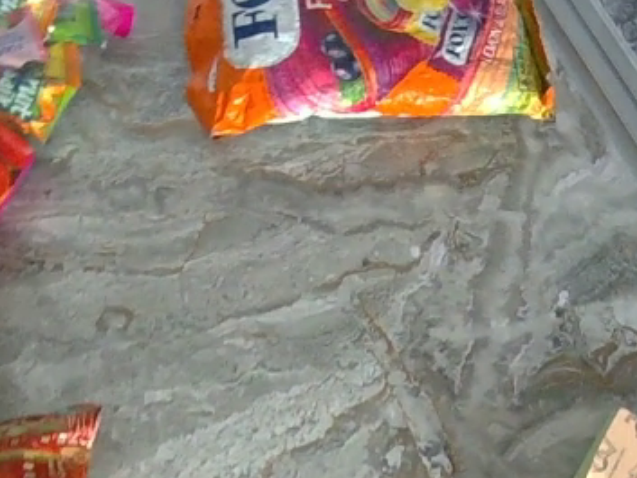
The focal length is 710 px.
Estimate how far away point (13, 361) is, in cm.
26.7
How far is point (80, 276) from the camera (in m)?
0.28
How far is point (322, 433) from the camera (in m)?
0.26
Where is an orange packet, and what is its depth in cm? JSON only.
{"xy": [370, 2], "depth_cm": 30.0}
